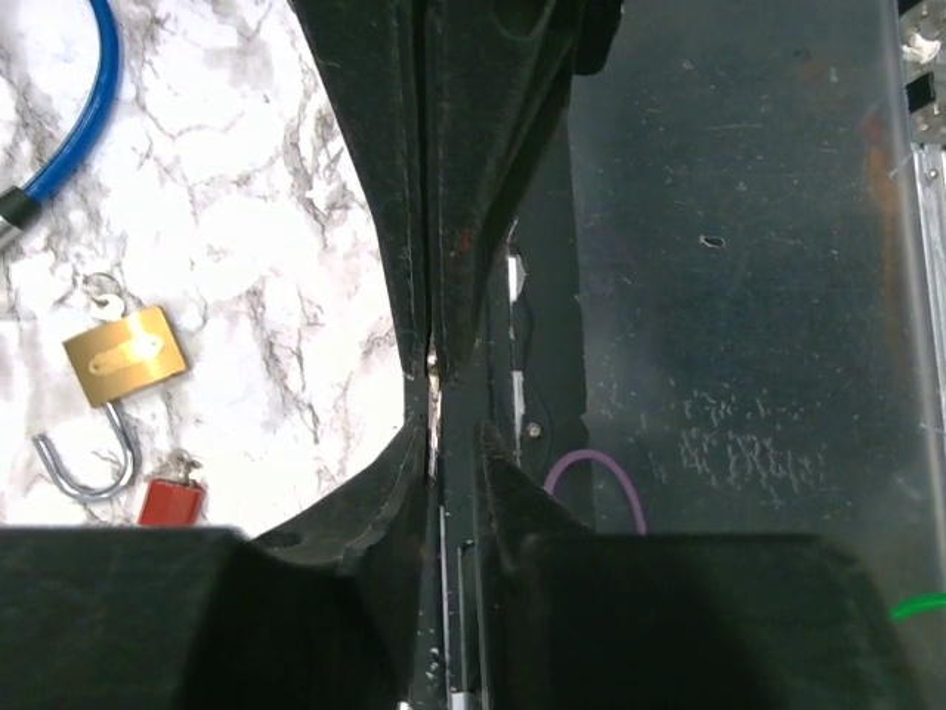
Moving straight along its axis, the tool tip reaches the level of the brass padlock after 17.6 cm.
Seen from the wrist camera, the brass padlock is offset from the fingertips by 23.7 cm to the left.
